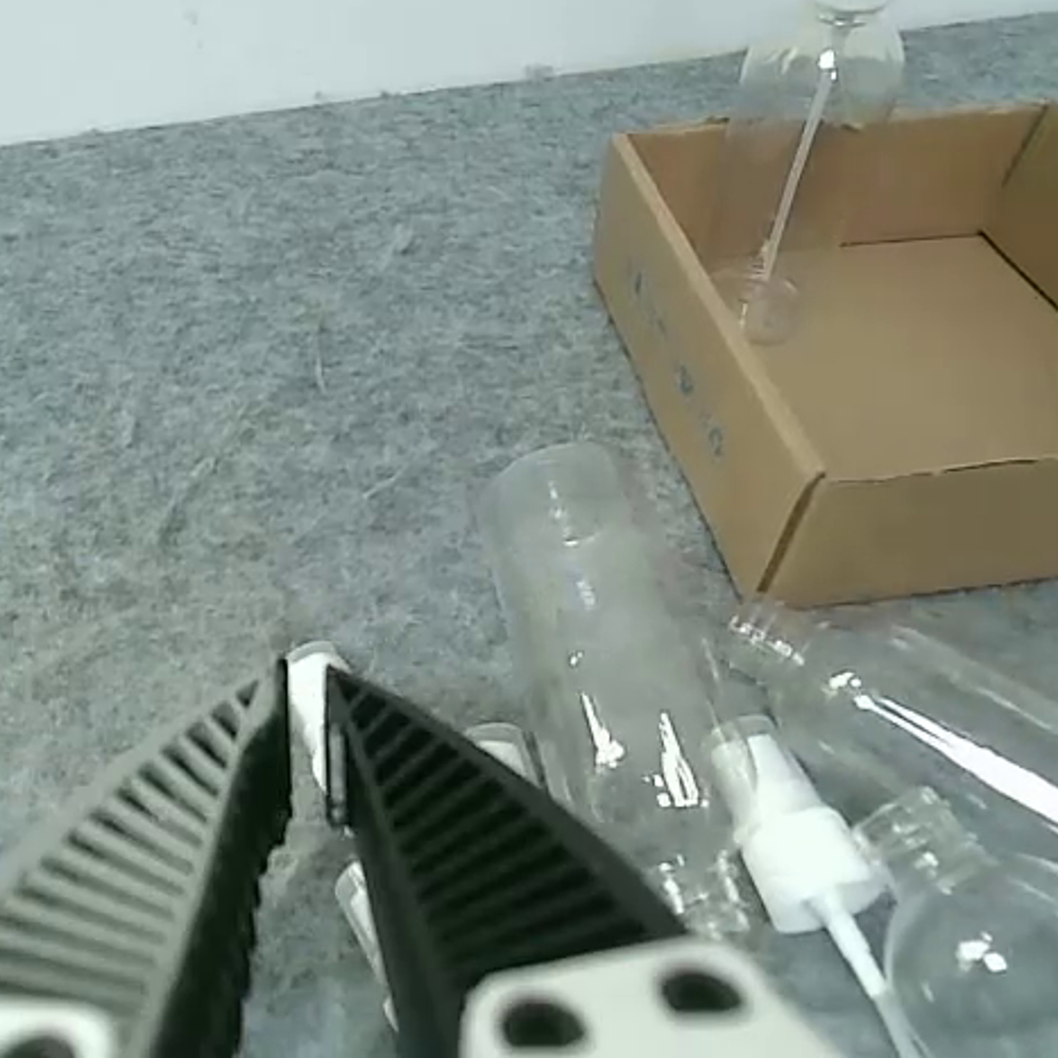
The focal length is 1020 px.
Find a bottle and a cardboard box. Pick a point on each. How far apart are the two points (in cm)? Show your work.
Bottle: pixel (828, 130), depth ≈ 33.4 cm
Cardboard box: pixel (929, 440), depth ≈ 35.6 cm
Difference across the image ≈ 10.9 cm
Depth difference = 35.6 - 33.4 = 2.2 cm
Total distance = √(difference across the image² + depth difference²) = √(10.9² + 2.2²) = 11.1 cm
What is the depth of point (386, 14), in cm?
51.4
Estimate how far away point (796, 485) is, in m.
0.262
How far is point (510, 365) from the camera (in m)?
0.394
